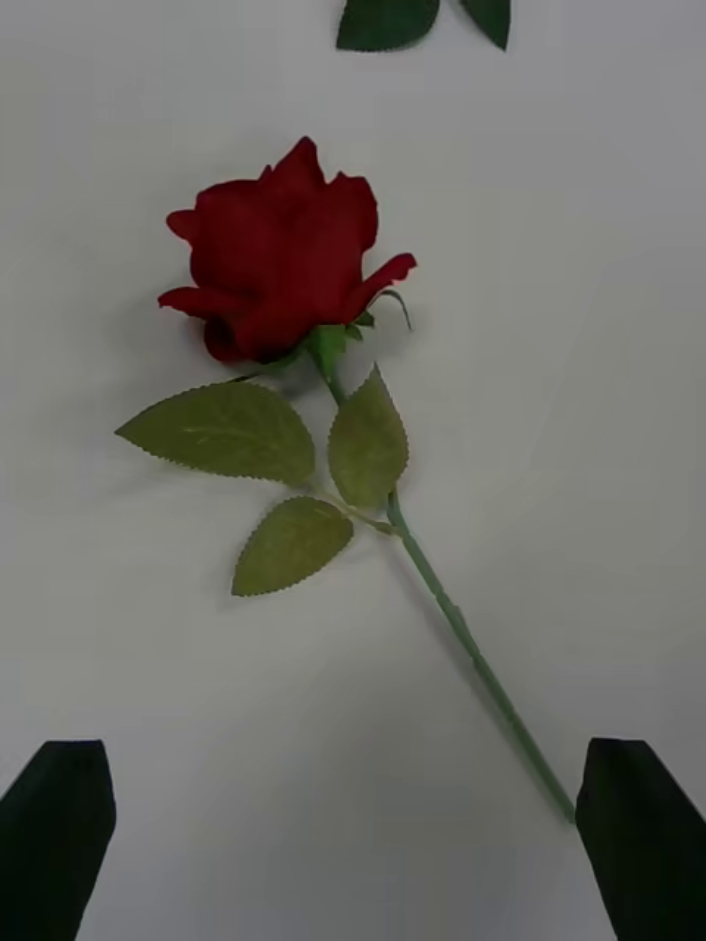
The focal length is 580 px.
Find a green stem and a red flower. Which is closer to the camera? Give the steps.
Green stem: pixel (456, 622), depth ≈ 26.1 cm
Red flower: pixel (261, 269), depth ≈ 19.2 cm
Comparison: 19.2 < 26.1
Answer: red flower
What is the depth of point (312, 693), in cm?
23.7
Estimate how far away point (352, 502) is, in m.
0.227
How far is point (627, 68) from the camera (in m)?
0.341
